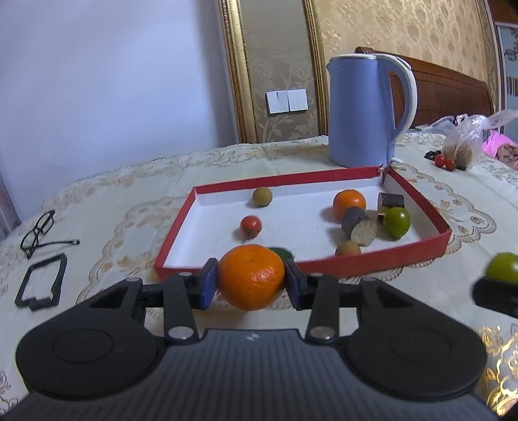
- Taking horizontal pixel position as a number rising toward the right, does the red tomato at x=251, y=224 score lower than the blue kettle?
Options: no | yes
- yes
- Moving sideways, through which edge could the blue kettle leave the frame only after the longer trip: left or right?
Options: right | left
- left
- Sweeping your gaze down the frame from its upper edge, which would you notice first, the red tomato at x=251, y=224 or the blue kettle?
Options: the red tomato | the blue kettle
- the blue kettle
